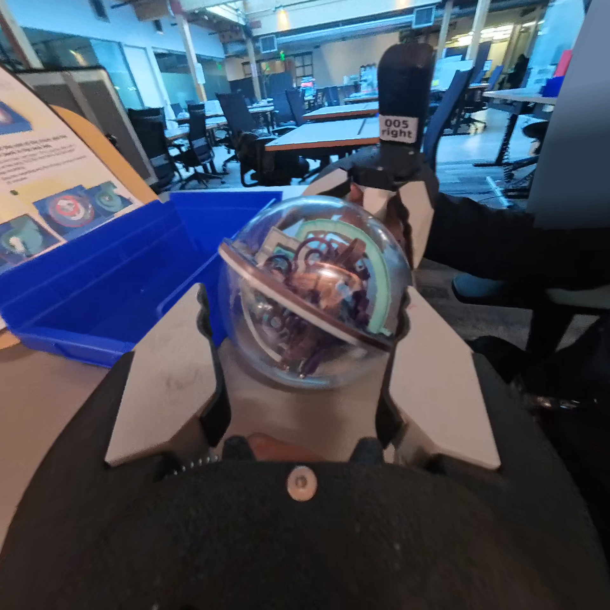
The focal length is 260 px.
- How far would I have to move to get from the spot at pixel <40, 107> to the spot at pixel <54, 336> in a straight line, in centimeters? Number only.
= 35.5
- how far between the spot at pixel <33, 142> and the spot at pixel <153, 348>
(Unit: centimeters) Number only.
= 46.9
- Give me the range from the camera to the spot at pixel <218, 115>. (Unit: centimeters) Number only.
= 451.9
- Does the spot at pixel <38, 174> lie farther from the camera than the spot at pixel <153, 348>? Yes or no?
= Yes
- Quick check: how far is the spot at pixel <218, 115> from the spot at pixel <38, 174>, in centimeters? Number only.
= 538.2
